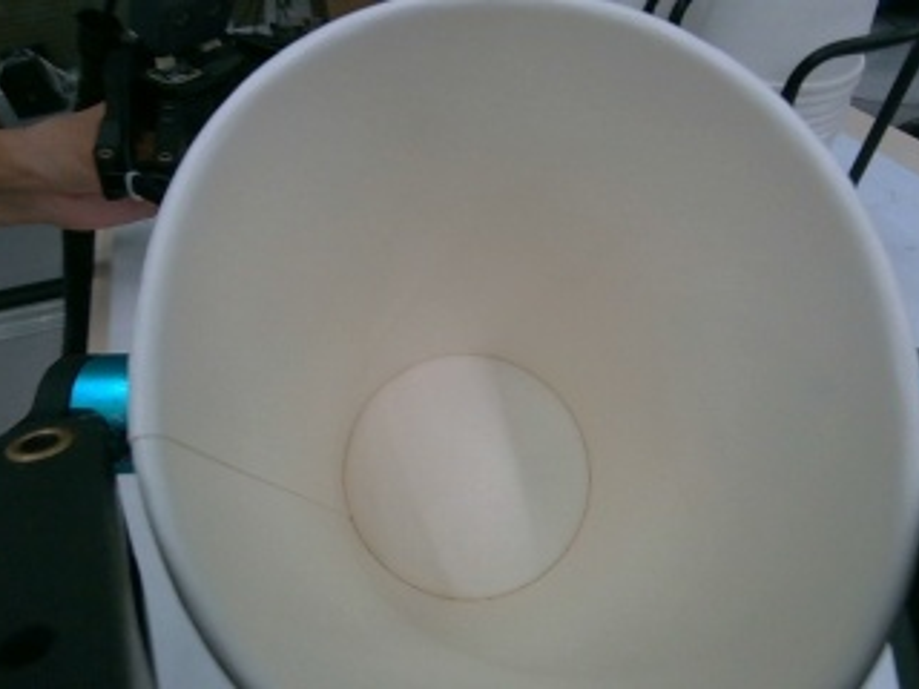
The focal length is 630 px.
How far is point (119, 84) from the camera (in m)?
0.276
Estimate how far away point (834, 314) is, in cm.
7.5
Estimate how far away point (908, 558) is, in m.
0.062
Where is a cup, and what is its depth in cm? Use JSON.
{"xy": [515, 357], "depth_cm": 12.2}
